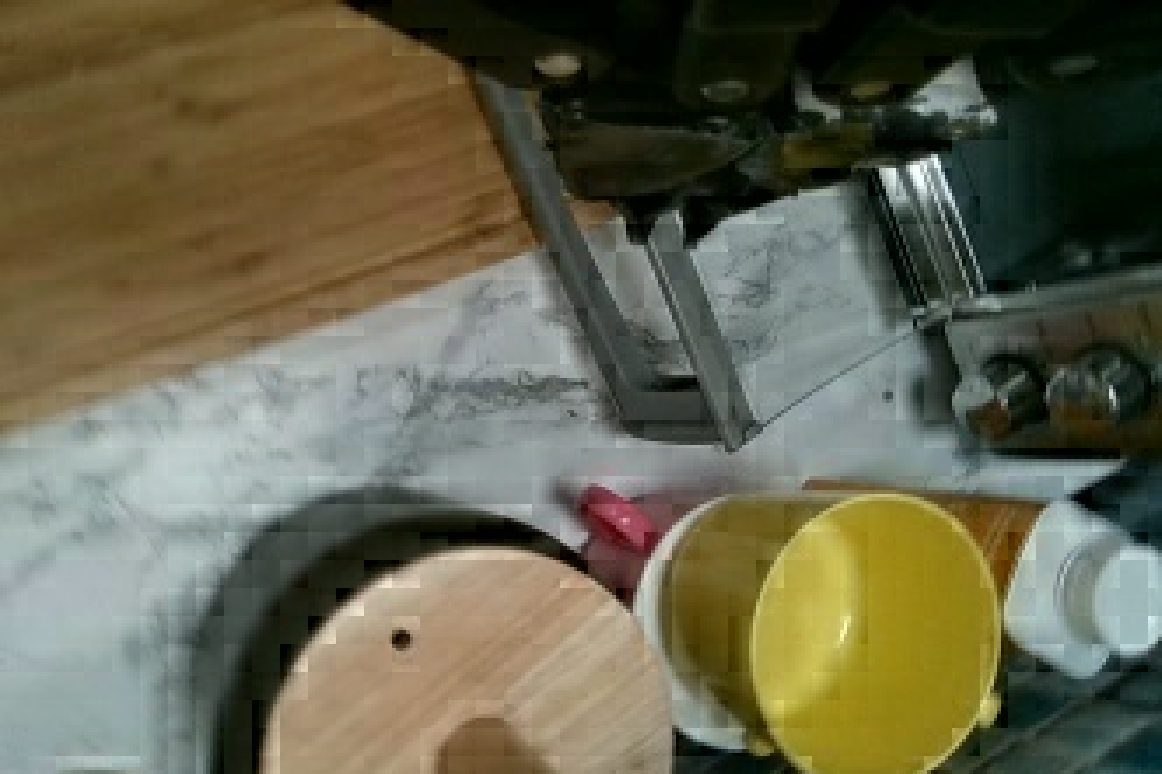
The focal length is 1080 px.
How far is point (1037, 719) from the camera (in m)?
0.460
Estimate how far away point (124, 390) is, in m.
0.459
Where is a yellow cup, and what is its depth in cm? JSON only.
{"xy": [841, 639], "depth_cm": 47.0}
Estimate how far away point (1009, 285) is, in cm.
53.5
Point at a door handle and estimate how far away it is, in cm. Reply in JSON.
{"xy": [614, 316], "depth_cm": 50.5}
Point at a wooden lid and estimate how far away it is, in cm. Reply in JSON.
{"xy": [474, 698], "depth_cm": 35.7}
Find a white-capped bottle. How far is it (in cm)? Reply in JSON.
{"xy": [1104, 586], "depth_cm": 39.4}
